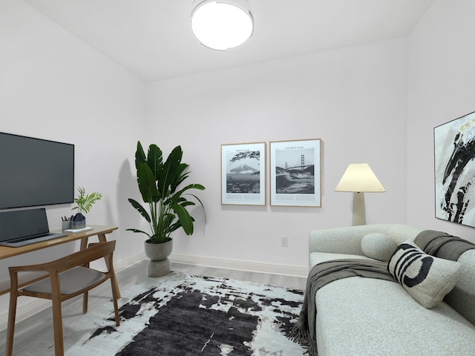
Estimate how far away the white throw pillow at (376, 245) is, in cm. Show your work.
Edge pixels: (360, 245), (397, 245)
Actual size ≈ 29.7 cm
Apparent size = 397 - 360 = 37 px
Focal length ≈ 220 px
Distance = focal length * actual size / apparent size = 220 * 29.7 / 37 = 176.6 cm
